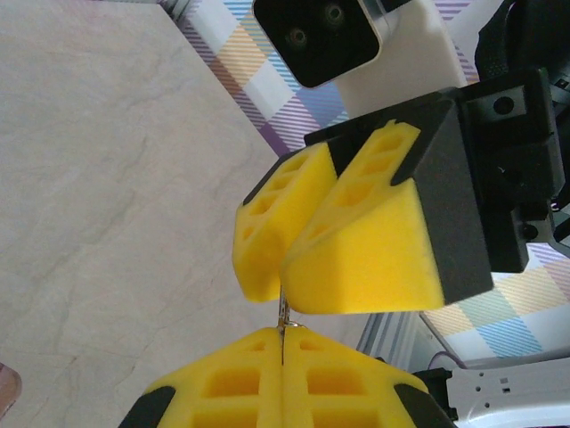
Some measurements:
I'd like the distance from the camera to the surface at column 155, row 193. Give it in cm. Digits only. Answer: 46.0
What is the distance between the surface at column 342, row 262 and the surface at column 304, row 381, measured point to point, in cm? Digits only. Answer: 2.8
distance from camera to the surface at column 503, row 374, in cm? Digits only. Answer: 40.2
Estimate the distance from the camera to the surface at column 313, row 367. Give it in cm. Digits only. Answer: 7.1
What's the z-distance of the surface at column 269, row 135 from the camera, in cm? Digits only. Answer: 76.7
